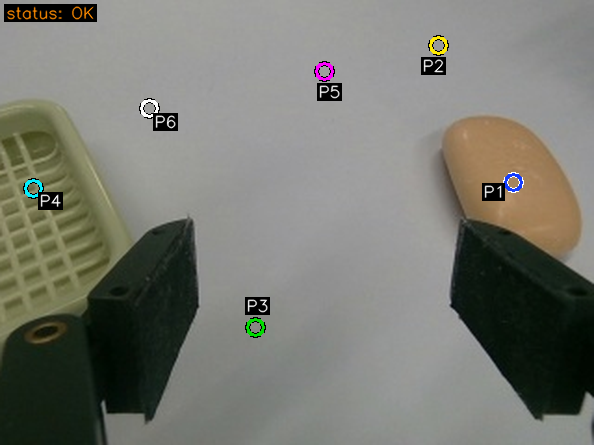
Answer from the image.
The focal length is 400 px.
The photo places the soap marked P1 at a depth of one hundred ninety-three millimetres.
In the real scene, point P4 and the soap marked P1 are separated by two hundred twenty-five millimetres, point to point.
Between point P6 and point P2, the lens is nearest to point P6.
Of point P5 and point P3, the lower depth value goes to point P3.
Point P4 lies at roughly one hundred eighty-three millimetres from the camera.
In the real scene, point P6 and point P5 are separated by one hundred twenty millimetres, point to point.
